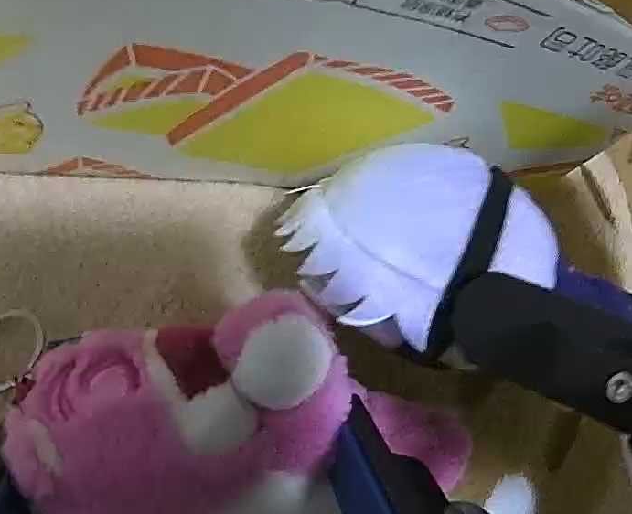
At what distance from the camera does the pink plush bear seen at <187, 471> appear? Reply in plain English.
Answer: Estimated at 0.092 m.
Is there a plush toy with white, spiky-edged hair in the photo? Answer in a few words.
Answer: Yes, there is.
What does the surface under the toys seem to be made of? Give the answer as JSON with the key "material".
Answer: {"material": "cardboard"}
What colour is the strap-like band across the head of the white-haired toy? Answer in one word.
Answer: Black
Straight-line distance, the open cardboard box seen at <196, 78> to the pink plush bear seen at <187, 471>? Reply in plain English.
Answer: I get 0.082 m.
